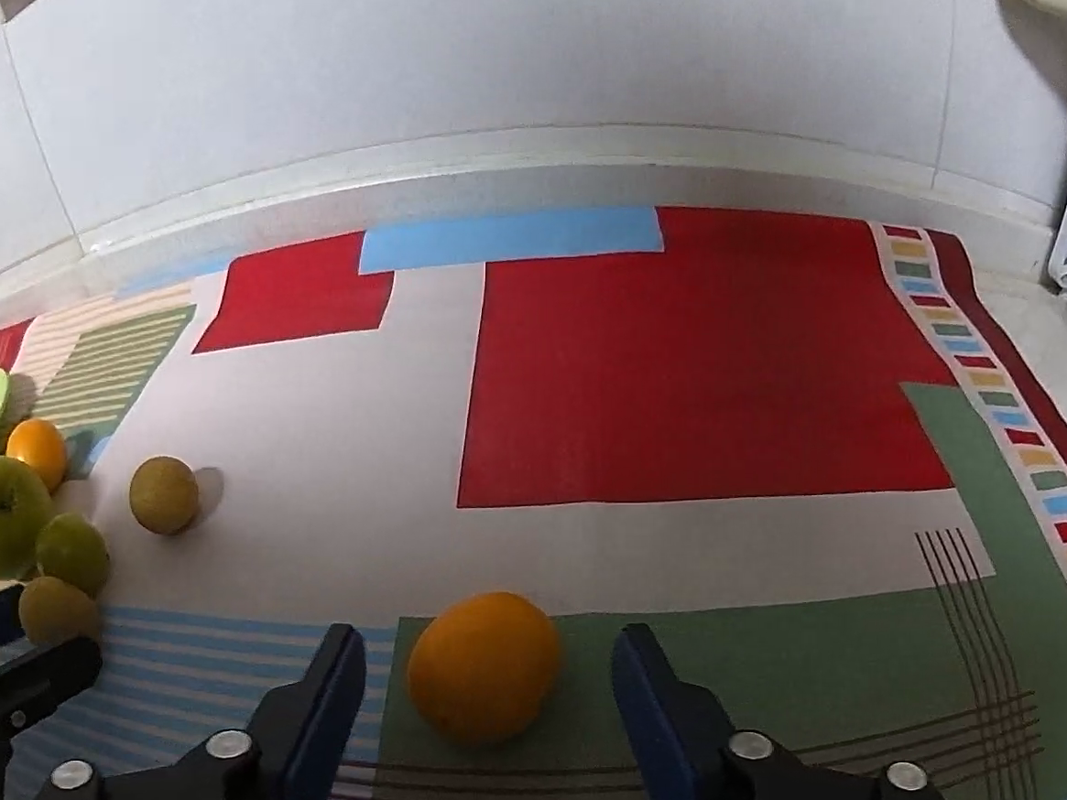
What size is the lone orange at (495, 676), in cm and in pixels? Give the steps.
True size ~ 3.1 cm
Opposite edges: (433, 618), (539, 717)
Apparent size = sqrt((539 - 433)**2 + (717 - 618)**2) = 145 px
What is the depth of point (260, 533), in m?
0.175
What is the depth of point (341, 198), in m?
0.282
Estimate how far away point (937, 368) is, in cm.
19.0
